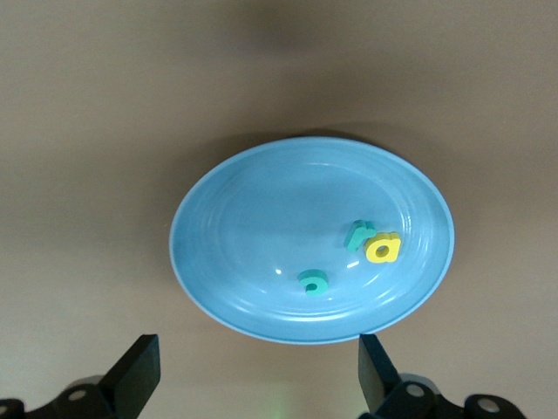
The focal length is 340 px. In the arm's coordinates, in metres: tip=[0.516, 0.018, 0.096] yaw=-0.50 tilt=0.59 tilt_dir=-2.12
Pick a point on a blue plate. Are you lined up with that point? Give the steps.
Blue plate: pixel (268, 218)
Going straight down, the gripper lands at: (270, 215)
Offset right in the picture: about -0.001 m
Offset up in the picture: about -0.003 m
Picture right, in the arm's axes = (cos(yaw), sin(yaw)) = (cos(-0.50), sin(-0.50)) = (0.878, -0.479)
Picture up, in the arm's axes = (-sin(yaw), cos(yaw)) = (0.479, 0.878)
Move = offset right * picture right + offset up * picture up = -0.001 * (0.878, -0.479) + (-0.003) * (0.479, 0.878) = (-0.002, -0.002) m
Target = tip + move = (0.516, 0.018) + (-0.002, -0.002) = (0.514, 0.016) m
Distance to move = sqrt((-0.002)^2 + (-0.002)^2) = 0.003 m
Lined up (within 0.02 m)? 0.003 < 0.02, so yes
